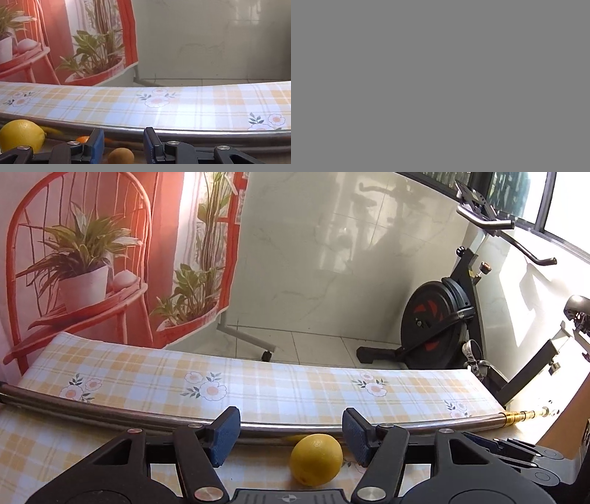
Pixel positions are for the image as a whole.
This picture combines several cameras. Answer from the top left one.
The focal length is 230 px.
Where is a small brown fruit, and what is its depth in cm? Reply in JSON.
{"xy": [120, 159], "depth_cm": 23.9}
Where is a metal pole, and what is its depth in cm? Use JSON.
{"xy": [195, 134], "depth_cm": 23.8}
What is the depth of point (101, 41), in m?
1.064
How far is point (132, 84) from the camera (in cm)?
132.3
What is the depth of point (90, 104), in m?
0.389
